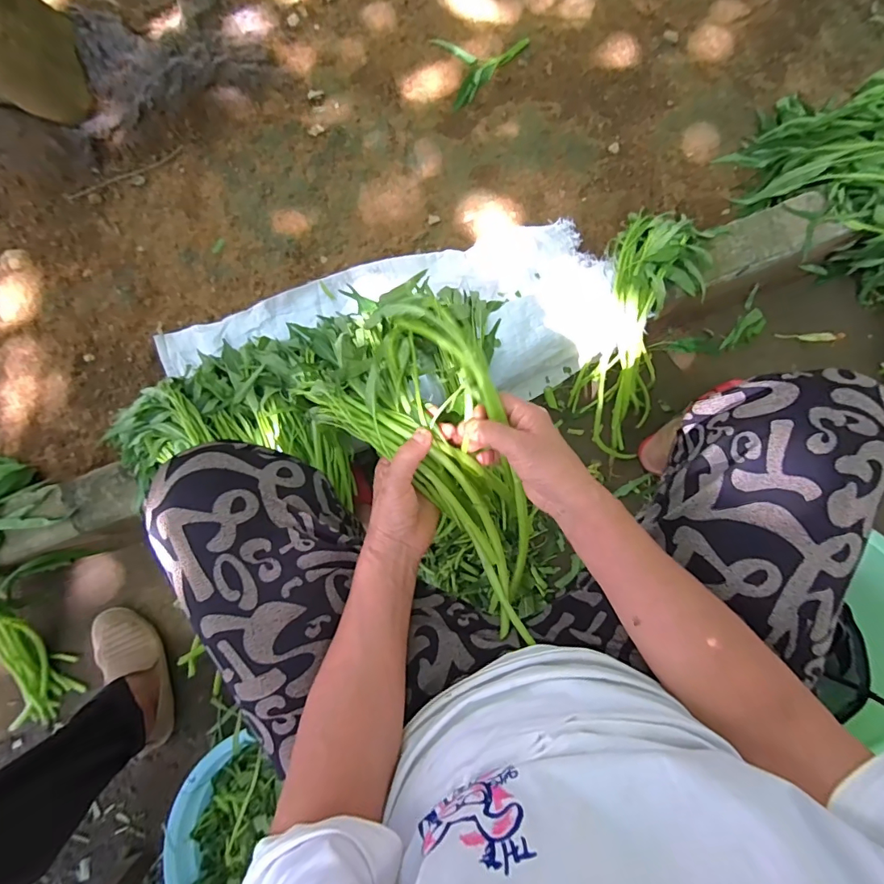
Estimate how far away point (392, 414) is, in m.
0.404
